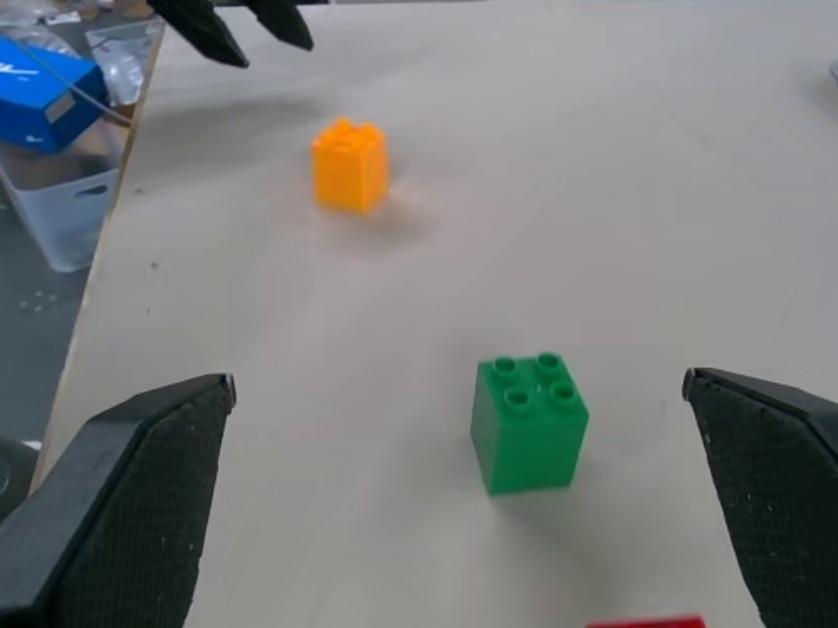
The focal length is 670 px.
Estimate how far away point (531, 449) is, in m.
0.217
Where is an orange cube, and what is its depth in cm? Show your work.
Position in the image: (350, 158)
Edges: (350, 121), (350, 210)
Size in the image = 210 − 121 = 89 px
Physical size ≈ 4.7 cm
Depth = focal length × physical size / size in the image = 670 × 4.7 / 89 = 35.4 cm
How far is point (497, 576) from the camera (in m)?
0.208
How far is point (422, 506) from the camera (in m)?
0.228
